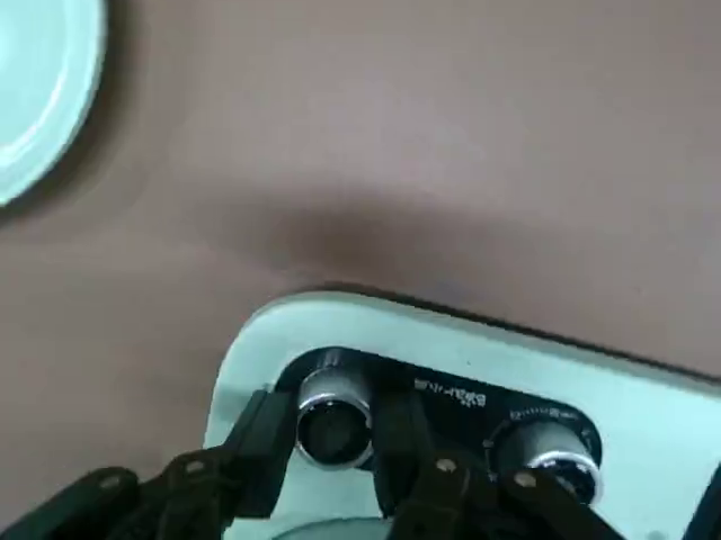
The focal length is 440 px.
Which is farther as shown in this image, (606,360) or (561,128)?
(561,128)

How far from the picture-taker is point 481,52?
20.0 cm

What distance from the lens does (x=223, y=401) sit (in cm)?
17.6

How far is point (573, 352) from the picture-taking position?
18.0 centimetres

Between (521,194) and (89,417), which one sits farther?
(89,417)

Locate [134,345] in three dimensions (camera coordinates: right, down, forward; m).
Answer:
(-0.123, 0.038, 0.231)

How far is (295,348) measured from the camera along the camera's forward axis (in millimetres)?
171

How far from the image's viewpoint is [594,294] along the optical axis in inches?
8.70

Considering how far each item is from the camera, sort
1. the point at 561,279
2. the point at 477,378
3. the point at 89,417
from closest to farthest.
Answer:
the point at 477,378, the point at 561,279, the point at 89,417

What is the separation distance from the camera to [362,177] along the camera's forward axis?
0.696ft

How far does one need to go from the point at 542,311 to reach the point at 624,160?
0.08 metres

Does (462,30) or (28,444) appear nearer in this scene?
(462,30)

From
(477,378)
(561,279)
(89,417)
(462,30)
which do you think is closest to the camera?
(477,378)

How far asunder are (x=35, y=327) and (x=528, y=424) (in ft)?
0.82

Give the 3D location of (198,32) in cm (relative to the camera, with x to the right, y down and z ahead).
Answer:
(-7.7, -11.3, 20.1)

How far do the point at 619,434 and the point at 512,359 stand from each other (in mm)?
55

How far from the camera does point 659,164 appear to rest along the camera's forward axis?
0.21 meters

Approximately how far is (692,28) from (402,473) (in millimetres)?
230

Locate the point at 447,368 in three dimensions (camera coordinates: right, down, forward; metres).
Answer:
(0.033, 0.037, 0.170)

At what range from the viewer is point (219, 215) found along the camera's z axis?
8.55 inches

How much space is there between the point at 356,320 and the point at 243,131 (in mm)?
111

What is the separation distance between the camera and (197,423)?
0.24 m

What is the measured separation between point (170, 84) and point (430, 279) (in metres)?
0.16
